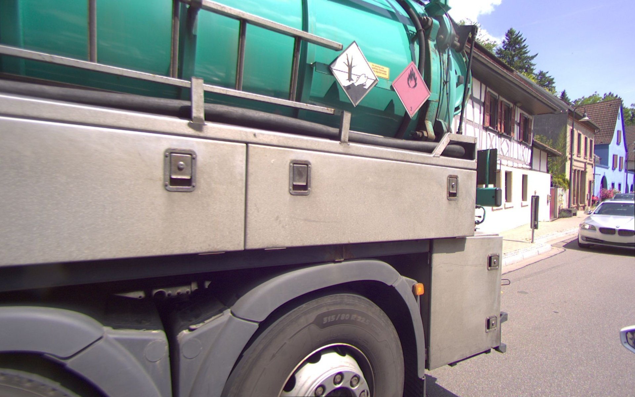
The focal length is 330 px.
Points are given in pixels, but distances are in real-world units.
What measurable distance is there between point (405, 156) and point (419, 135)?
0.88m

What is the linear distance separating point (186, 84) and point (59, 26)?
0.48 meters

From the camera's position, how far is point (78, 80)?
52.3 inches

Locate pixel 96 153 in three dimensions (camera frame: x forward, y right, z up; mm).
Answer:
(1126, -774, 158)

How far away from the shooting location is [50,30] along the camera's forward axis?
125 cm

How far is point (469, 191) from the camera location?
6.76ft

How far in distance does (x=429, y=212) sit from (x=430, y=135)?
86 centimetres

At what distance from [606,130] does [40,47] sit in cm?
4889

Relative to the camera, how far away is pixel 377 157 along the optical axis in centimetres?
158

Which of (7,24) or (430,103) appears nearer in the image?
(7,24)

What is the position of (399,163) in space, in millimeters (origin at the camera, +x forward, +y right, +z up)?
(1604, 389, 175)

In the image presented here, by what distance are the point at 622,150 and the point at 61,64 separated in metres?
65.4

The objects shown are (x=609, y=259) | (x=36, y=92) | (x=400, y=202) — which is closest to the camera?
(x=36, y=92)

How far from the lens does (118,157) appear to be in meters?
1.19

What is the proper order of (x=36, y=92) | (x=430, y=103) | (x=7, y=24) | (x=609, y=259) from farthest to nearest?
(x=609, y=259)
(x=430, y=103)
(x=36, y=92)
(x=7, y=24)

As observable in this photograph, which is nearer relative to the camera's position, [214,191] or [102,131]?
[102,131]

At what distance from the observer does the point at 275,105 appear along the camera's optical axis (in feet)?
4.94

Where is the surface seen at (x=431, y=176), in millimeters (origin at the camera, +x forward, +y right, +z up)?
(1691, 578, 124)

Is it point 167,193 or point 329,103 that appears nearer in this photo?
point 167,193

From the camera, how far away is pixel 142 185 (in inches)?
45.8

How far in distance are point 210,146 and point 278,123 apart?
12.2 inches

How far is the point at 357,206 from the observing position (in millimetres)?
1474

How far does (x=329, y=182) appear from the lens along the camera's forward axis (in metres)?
1.32
